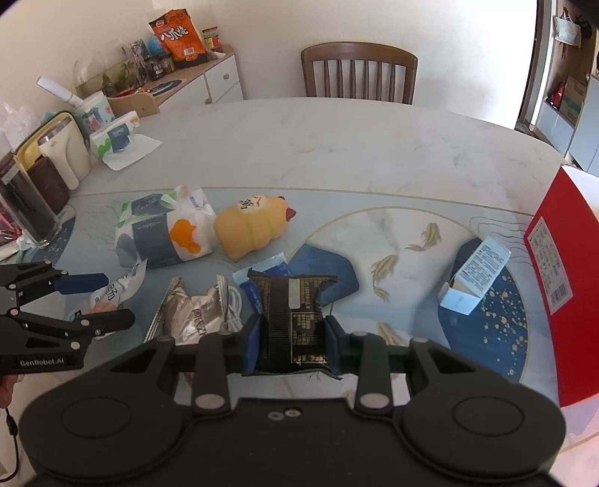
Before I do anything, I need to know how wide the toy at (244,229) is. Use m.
0.046 m
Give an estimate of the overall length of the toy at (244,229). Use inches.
2.9 in
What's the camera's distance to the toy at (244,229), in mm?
247 mm
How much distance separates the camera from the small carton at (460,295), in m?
0.199 m
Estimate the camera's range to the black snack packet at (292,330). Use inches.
5.1 in
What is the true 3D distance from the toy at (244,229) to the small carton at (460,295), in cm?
19.6 cm
